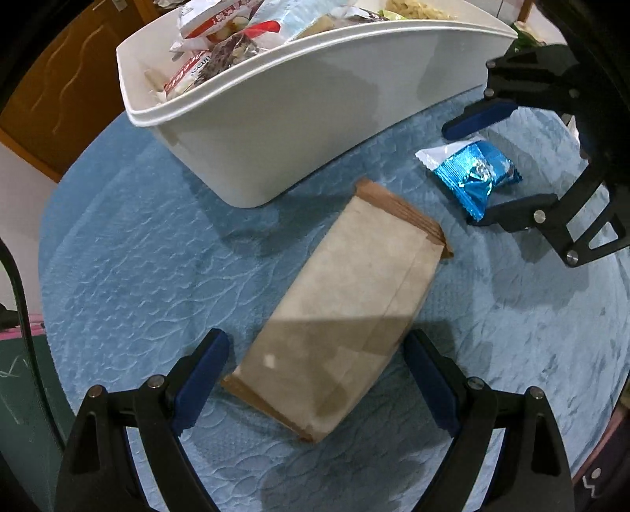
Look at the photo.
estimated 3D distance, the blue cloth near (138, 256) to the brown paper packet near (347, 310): 13.6 cm
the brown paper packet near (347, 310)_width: 5.7 cm
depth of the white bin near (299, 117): 7.7 cm
